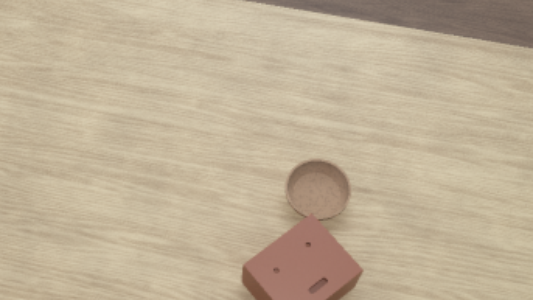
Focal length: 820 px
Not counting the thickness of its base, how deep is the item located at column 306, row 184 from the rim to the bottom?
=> 1.7 cm
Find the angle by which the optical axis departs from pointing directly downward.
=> 28 deg
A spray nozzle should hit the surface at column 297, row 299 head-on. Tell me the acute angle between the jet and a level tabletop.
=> 90 deg
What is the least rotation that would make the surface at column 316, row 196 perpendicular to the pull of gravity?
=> 0 deg
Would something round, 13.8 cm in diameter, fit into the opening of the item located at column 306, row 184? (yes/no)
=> no
